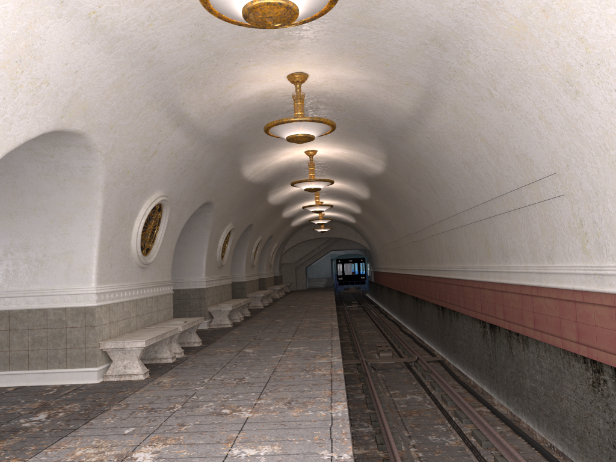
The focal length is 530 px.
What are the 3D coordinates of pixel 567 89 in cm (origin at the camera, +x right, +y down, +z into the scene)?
(220, -120, 453)

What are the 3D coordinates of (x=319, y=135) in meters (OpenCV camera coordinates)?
(0.16, -1.34, 7.50)

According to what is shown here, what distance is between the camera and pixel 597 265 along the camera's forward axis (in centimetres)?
503

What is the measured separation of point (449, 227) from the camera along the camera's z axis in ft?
35.2

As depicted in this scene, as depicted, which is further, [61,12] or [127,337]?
[127,337]

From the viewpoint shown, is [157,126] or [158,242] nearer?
[157,126]

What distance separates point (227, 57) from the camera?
6365 mm

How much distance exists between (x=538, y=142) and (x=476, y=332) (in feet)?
17.3

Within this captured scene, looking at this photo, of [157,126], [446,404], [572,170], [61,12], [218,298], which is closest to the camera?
[61,12]

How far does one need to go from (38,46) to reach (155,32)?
123 cm

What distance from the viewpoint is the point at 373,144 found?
1063 cm

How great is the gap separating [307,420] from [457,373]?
7378mm

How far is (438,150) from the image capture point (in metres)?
8.48

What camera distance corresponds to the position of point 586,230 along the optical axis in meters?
5.20

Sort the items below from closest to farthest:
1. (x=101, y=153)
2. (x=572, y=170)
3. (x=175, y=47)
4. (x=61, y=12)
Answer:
(x=61, y=12) → (x=572, y=170) → (x=175, y=47) → (x=101, y=153)

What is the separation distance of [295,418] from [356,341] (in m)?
10.5

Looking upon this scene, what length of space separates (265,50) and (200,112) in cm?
155

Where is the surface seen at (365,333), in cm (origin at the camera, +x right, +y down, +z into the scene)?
(209, 373, 1942)

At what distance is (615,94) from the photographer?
402cm

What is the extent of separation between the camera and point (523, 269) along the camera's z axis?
22.9 feet

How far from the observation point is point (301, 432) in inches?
170

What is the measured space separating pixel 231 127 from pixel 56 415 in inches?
204

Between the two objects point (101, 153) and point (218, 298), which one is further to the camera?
point (218, 298)
